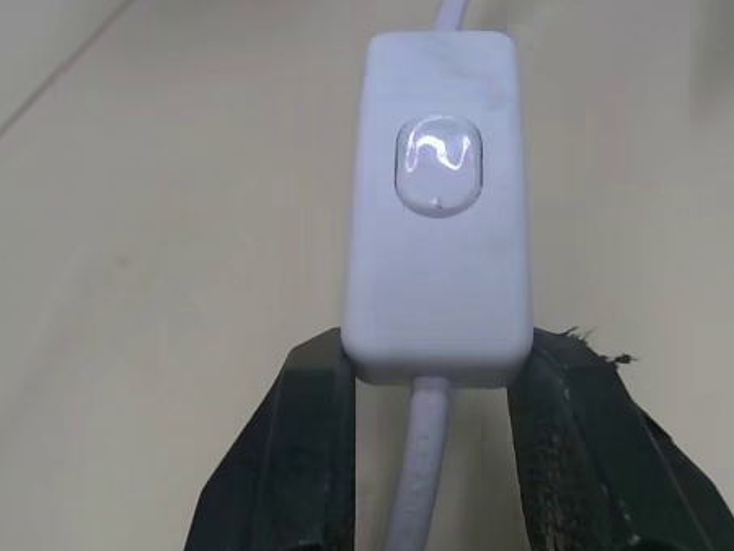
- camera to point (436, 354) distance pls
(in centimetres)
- Around 7.8 centimetres.
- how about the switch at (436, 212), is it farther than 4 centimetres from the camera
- yes
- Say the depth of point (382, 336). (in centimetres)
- 8.0 centimetres or so.
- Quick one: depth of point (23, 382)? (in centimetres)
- It's 14.5 centimetres away.
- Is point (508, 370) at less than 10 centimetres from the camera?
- yes
